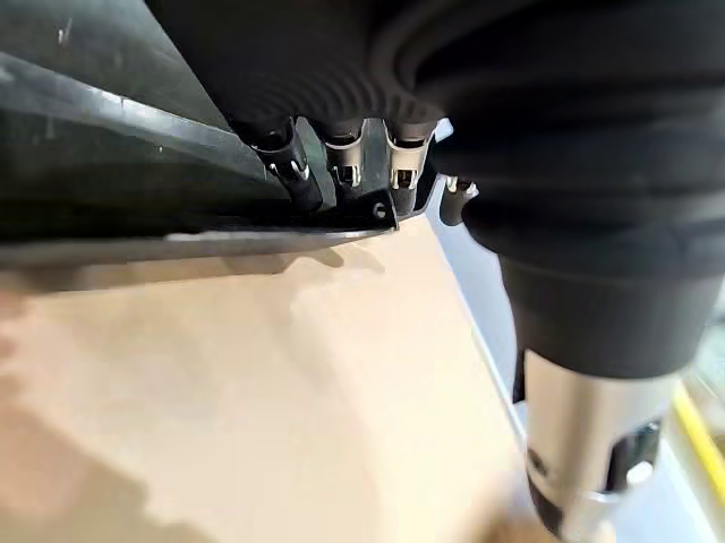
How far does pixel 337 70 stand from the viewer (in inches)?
2.60

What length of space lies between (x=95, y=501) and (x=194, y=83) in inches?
6.04

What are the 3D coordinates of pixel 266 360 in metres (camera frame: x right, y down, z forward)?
(-0.043, 0.028, 0.145)

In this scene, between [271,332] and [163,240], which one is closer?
[163,240]

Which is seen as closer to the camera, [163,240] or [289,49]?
[289,49]

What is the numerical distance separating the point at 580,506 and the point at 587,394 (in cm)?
3.1

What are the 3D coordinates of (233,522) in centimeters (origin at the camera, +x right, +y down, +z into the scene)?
(-4.7, 7.9, 12.2)

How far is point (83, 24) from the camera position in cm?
12.1

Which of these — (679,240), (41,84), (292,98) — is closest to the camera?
(679,240)

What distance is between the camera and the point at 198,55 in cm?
6.8

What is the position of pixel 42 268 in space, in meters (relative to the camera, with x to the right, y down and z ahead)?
(-0.095, -0.007, 0.103)

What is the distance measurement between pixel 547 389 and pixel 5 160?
15.4cm

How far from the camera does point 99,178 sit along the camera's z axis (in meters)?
0.117

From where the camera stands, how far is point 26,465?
0.091 meters

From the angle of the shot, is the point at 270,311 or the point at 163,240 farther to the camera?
the point at 270,311

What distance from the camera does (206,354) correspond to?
0.130 meters

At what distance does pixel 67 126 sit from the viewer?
0.371 feet

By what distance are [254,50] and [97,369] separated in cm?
10.0

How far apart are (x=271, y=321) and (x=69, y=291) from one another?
0.220 ft

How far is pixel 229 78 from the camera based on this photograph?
7.5cm

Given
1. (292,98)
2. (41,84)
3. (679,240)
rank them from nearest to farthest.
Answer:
(679,240) → (292,98) → (41,84)

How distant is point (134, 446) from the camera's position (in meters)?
0.108

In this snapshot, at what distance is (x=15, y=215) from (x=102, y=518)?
0.088m
